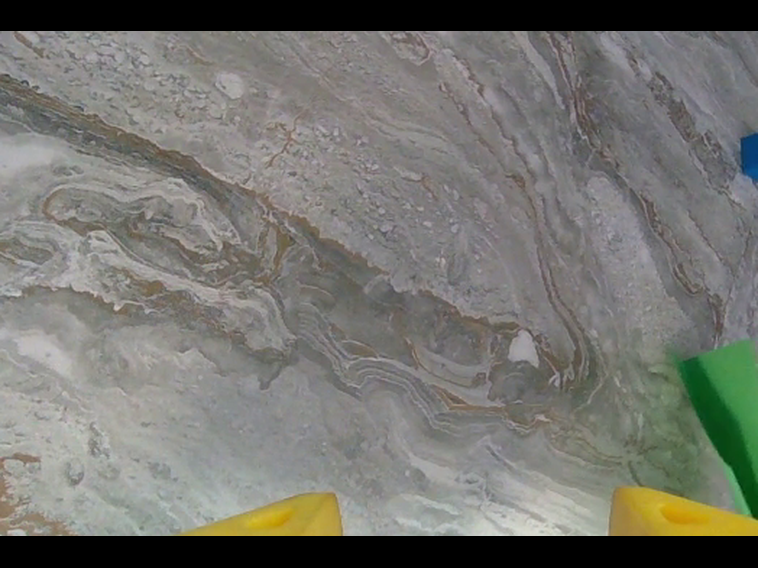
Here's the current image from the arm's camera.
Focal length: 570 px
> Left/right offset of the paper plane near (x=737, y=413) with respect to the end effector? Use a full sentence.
Seen from the wrist camera, the paper plane near (x=737, y=413) is offset from the fingertips by 18.0 cm right.
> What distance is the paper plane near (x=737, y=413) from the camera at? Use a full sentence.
From the viewpoint of this photo, the paper plane near (x=737, y=413) is 38.1 cm away.
